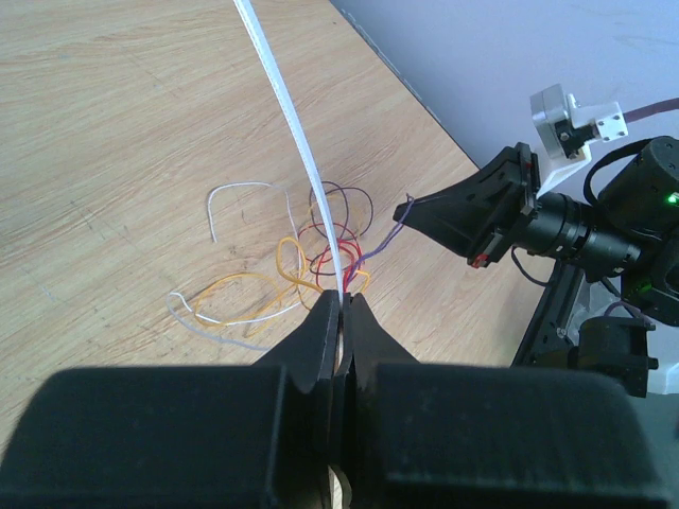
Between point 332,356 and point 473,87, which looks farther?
point 473,87

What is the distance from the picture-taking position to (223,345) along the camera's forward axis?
0.393 m

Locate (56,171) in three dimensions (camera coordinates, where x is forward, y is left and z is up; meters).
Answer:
(0.380, 0.262, 0.078)

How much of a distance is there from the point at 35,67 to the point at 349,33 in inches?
18.27

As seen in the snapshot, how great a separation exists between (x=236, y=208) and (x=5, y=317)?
224 millimetres

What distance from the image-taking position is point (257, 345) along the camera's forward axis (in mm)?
409

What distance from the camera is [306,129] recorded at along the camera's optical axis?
0.555 meters

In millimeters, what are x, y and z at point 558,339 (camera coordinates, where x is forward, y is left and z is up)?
(609, -323, -125)

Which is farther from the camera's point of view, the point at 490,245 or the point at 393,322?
the point at 393,322

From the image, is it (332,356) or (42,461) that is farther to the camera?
(332,356)

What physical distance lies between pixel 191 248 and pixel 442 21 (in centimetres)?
57.2

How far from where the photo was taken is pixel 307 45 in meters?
0.626

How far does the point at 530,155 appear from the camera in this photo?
361mm

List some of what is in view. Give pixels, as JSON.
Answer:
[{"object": "zip tie", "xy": [295, 118]}]

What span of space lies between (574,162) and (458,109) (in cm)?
48.7

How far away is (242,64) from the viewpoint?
54.5 centimetres

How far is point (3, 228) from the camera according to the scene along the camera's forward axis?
34.2 cm

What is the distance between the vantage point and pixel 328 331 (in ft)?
0.334
